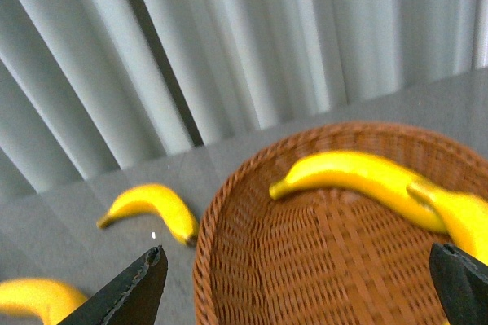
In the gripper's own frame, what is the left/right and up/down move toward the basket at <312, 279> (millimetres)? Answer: 36 millimeters right; 149 millimeters down
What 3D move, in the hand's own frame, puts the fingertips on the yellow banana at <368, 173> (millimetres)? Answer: 100 millimeters right; 90 millimeters down; 213 millimeters forward
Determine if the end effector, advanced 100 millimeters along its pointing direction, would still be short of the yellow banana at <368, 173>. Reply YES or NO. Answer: YES
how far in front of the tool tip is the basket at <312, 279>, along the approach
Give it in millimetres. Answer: ~127 millimeters
